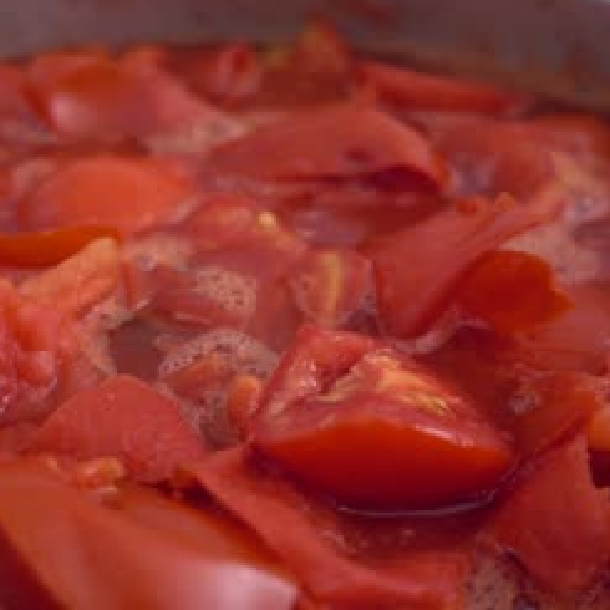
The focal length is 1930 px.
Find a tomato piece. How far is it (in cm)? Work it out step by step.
Location: (374, 427)
Endpoints: (267, 387), (504, 474)
Size in the image = sqrt((504 - 267)**2 + (474 - 387)**2) = 252 px
Actual size ~ 4.6 cm
Distance = focal length * actual size / size in the image = 1930 * 4.6 / 252 = 35.2 cm
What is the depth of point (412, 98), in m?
0.484
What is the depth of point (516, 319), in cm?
39.2
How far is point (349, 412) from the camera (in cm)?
34.6
